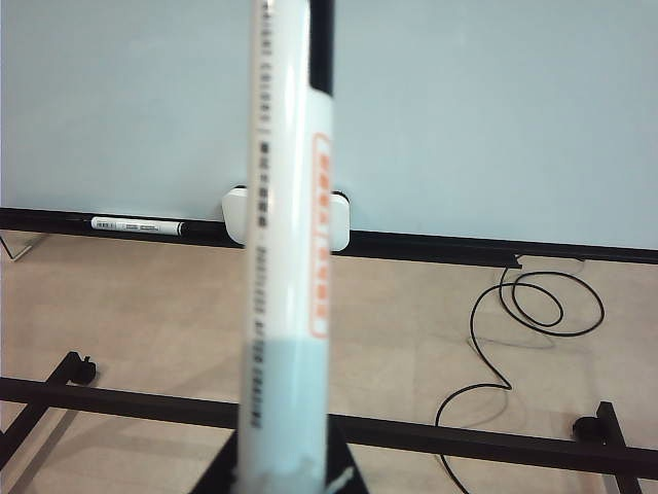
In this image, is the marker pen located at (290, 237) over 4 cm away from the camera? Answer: yes
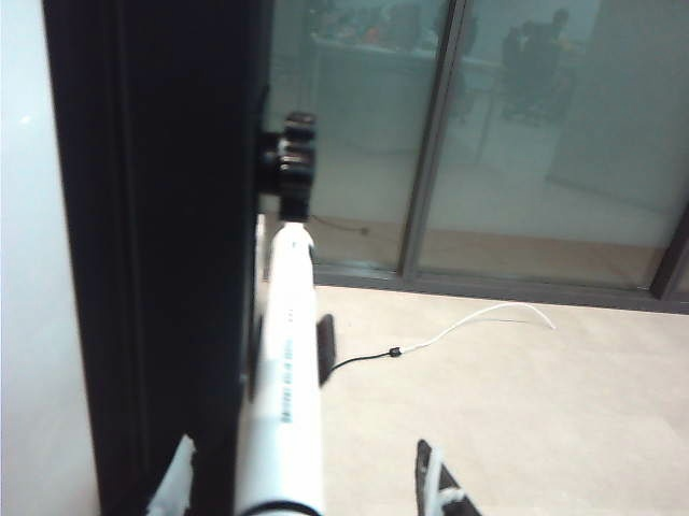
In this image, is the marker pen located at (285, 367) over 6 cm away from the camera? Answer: yes
